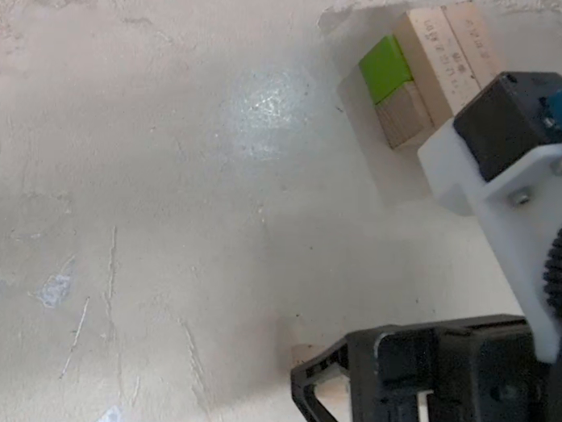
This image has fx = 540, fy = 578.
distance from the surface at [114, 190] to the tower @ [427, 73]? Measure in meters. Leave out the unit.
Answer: 0.189
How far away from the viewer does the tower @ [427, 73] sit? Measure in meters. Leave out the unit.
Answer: 0.348
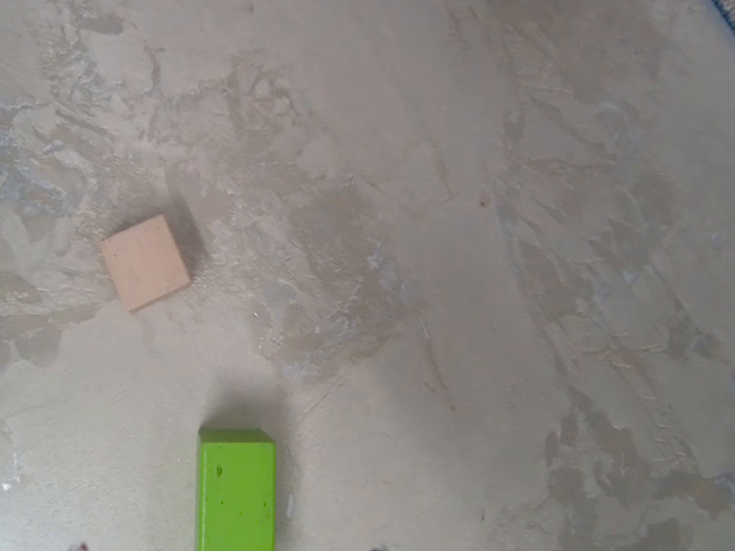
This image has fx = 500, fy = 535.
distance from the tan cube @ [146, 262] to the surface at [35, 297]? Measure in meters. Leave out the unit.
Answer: 0.054
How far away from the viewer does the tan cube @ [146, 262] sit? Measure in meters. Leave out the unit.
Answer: 0.187
